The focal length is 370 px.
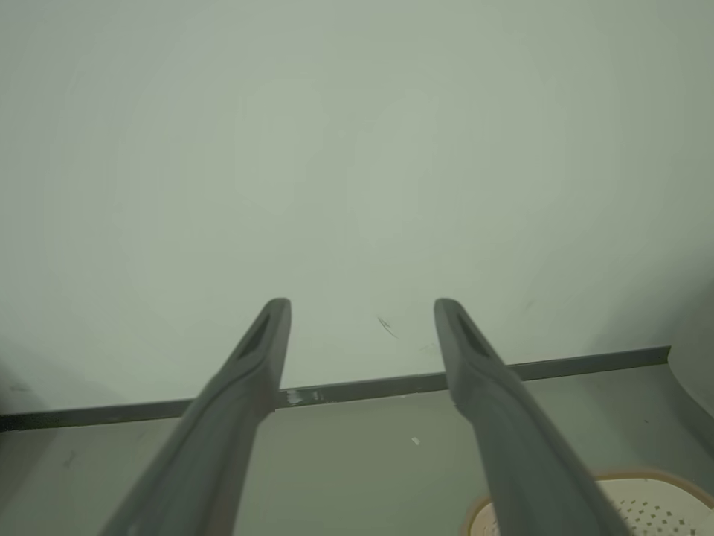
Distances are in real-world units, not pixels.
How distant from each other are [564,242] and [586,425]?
321 mm

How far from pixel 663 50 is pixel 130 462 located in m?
1.051

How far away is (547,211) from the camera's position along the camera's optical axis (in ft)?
1.781

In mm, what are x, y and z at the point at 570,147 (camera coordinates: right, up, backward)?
(302, 172, -494)

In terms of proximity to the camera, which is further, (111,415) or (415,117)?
(111,415)

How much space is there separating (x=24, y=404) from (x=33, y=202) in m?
0.466

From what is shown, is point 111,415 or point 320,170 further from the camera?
point 111,415

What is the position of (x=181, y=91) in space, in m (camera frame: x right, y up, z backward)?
(-0.225, 0.226, -0.459)

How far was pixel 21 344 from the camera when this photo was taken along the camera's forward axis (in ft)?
2.142

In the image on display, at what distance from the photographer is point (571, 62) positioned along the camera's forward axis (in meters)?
0.440

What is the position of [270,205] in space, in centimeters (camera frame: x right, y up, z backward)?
(-12.6, 9.1, -53.4)

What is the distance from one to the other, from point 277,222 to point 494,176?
326 mm

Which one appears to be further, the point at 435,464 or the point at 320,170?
the point at 435,464

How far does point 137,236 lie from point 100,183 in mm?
89

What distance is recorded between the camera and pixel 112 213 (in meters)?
0.537

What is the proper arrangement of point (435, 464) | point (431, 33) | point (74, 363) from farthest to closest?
point (74, 363), point (435, 464), point (431, 33)

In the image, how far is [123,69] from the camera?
445 millimetres

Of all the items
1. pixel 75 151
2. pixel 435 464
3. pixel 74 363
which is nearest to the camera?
pixel 75 151

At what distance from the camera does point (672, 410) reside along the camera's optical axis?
0.603 m

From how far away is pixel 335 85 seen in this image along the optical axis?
45.7cm

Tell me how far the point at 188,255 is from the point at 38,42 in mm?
327

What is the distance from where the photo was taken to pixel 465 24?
1.382 ft

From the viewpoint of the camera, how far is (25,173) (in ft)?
1.657
